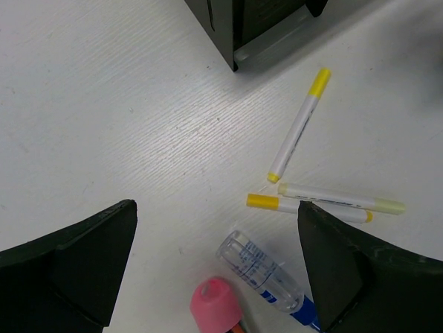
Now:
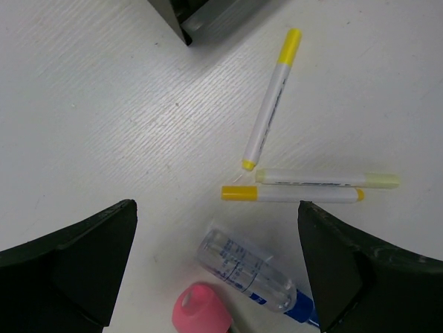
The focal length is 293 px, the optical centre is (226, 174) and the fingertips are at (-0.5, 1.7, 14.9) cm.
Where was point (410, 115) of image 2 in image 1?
[418, 152]
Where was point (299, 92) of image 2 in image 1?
[324, 121]
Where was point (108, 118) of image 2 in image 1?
[157, 123]
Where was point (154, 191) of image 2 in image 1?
[188, 191]
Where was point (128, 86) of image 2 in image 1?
[179, 98]
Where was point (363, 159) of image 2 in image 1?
[374, 185]
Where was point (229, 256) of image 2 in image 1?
[248, 255]
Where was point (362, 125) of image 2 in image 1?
[375, 156]
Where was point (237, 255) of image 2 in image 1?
[255, 255]
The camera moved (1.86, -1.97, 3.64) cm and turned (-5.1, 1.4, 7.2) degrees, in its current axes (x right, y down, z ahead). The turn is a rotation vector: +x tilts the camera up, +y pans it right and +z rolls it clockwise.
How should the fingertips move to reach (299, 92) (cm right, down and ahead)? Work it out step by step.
Same point in image 1: (324, 121)
Lens distortion: small
Corrected for the turn = (324, 121) rotated by (5.1, -1.4, -7.2) degrees = (309, 82)
Parallax in x = 309 - 299 = 10 px
Pixels from centre = 309 - 226 = 83 px
Depth = (focal length * move right - pixels from centre * move ahead) / parallax = (293 * 1.86 - 83 * 3.64) / 10 = (544.98 - 302.12) / 10 = 242.86 / 10 = 24.3 cm
Right of the camera = (x - centre x) * depth / focal length = (299 - 226) * 24.3 / 293 = 6.1 cm
Down from the camera = (y - centre y) * depth / focal length = (92 - 174) * 24.3 / 293 = -6.8 cm
From the fingertips = (right, down, depth) - fingertips = (6.1, -6.8, 24.3) - (-0.5, 1.7, 14.9) = (6.6, -8.5, 9.4) cm
Between the fingers? no
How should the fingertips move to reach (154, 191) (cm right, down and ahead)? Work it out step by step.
Same point in image 1: (188, 191)
Lens distortion: small
Corrected for the turn = (188, 191) rotated by (5.1, -1.4, -7.2) degrees = (182, 170)
Parallax in x = 182 - 154 = 28 px
Pixels from centre = 182 - 226 = -44 px
Depth = (focal length * move right - pixels from centre * move ahead) / parallax = (293 * 1.86 - (-44) * 3.64) / 28 = (544.98 - (-160.16)) / 28 = 705.14 / 28 = 25.2 cm
Right of the camera = (x - centre x) * depth / focal length = (154 - 226) * 25.2 / 293 = -6.2 cm
Down from the camera = (y - centre y) * depth / focal length = (191 - 174) * 25.2 / 293 = 1.5 cm
From the fingertips = (right, down, depth) - fingertips = (-6.2, 1.5, 25.2) - (-0.5, 1.7, 14.9) = (-5.7, -0.2, 10.3) cm
Between the fingers? no
